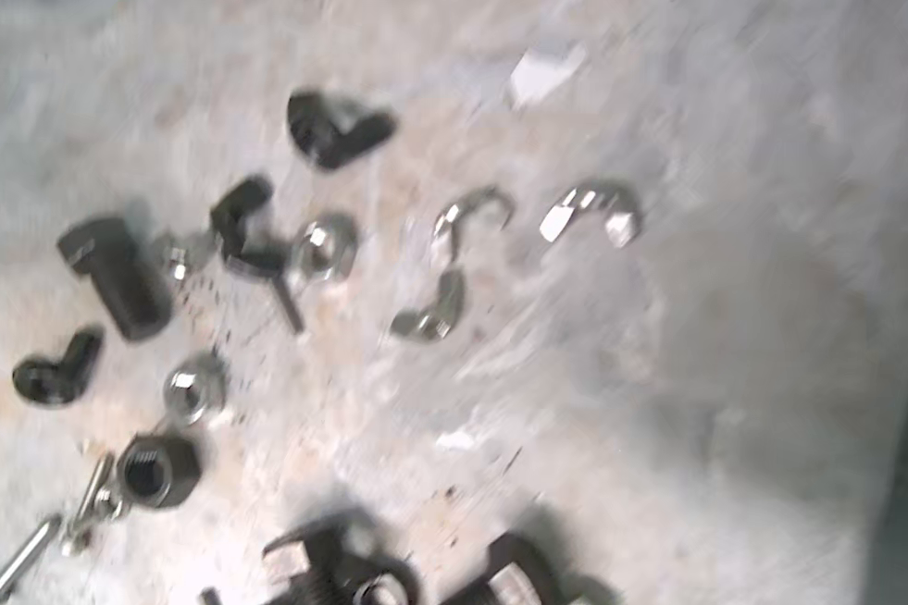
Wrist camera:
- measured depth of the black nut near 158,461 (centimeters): 22.2
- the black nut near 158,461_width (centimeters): 3.1
